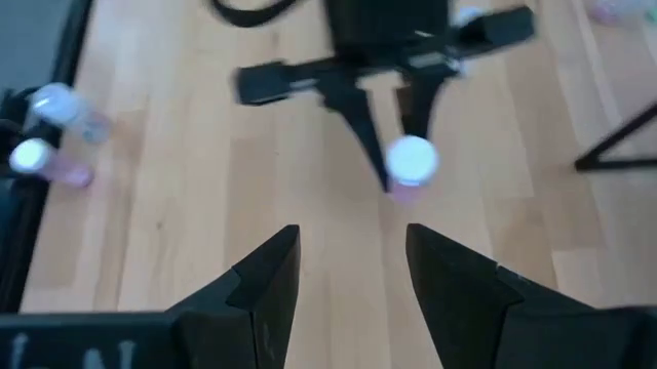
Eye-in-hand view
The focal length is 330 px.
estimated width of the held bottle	3 centimetres
